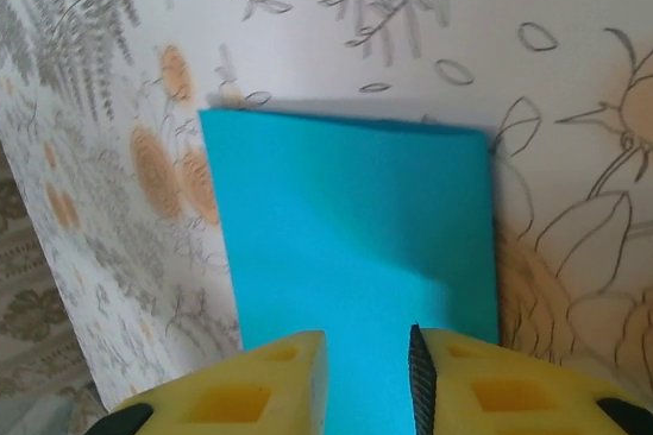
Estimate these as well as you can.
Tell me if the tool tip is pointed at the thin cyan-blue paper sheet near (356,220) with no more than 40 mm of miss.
yes
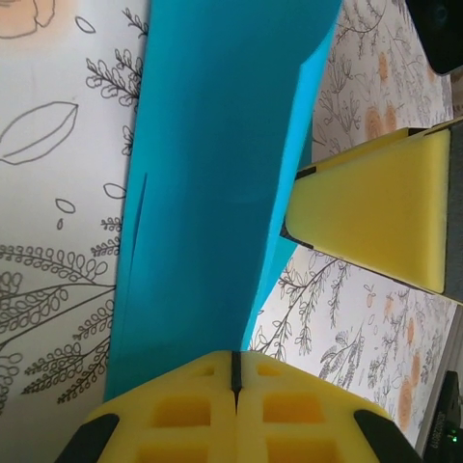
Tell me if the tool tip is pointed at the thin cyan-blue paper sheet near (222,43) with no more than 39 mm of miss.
no
